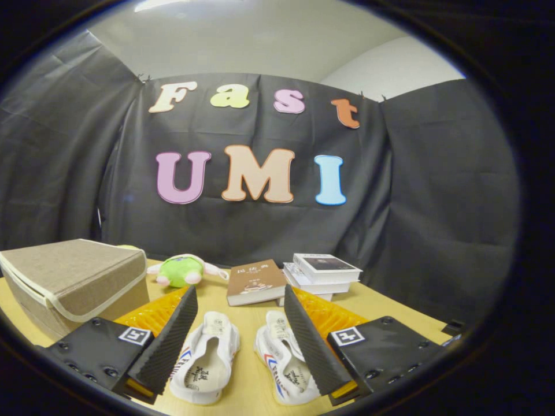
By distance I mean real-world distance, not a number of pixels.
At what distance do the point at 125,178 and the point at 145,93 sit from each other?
0.71 meters

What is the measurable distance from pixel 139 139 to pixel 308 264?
1.15 m

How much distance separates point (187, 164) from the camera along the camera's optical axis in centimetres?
89.0

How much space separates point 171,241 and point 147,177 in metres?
0.43

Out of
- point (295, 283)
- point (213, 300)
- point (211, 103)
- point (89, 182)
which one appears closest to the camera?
point (213, 300)

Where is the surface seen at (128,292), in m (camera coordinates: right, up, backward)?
(-0.250, -0.167, -0.218)

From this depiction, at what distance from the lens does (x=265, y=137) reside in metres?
0.97

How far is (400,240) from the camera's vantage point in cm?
96.3

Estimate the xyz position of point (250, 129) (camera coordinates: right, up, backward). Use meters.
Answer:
(-0.133, 0.500, -0.954)

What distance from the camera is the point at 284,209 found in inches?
39.52

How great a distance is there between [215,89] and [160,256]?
1203 millimetres

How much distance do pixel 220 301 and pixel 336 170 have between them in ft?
3.14

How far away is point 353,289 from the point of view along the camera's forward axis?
653mm

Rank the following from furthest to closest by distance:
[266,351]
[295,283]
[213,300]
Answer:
[295,283], [213,300], [266,351]

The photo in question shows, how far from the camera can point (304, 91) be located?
3.341 feet

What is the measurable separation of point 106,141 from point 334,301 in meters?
1.44

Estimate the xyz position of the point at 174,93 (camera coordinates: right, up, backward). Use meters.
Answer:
(-0.610, 0.861, -0.867)

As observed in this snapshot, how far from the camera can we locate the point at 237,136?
0.94 meters

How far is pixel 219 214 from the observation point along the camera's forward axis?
0.93 meters

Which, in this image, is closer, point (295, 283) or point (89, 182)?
point (295, 283)

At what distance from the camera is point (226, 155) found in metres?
0.93

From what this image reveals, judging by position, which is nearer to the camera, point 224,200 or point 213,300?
point 213,300
